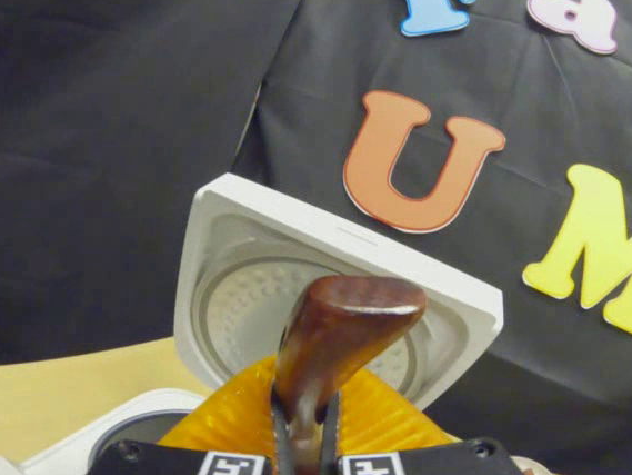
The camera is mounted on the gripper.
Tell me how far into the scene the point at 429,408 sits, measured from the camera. 66.3cm.
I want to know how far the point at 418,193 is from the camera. 71.4cm.
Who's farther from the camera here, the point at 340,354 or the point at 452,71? The point at 452,71.
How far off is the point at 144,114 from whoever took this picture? 66.1cm.
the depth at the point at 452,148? 68.4cm.
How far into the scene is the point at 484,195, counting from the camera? 65.7cm.
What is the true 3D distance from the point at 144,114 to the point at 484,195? 74.0cm.
